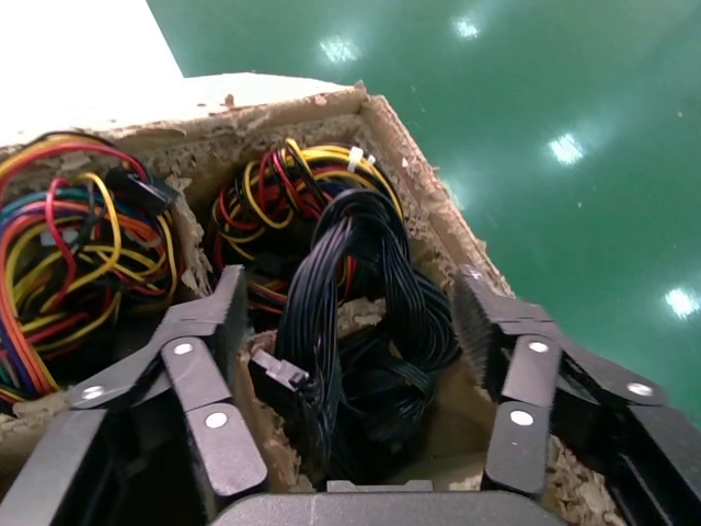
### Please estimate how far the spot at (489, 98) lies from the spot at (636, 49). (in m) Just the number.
1.1

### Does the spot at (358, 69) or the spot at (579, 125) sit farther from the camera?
spot at (579, 125)

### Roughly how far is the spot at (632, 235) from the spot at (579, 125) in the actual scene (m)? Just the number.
0.5

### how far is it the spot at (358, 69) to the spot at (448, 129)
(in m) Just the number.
0.4

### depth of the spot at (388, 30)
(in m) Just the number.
1.8

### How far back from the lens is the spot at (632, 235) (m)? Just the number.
1.8

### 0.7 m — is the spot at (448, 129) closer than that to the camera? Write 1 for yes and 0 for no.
0

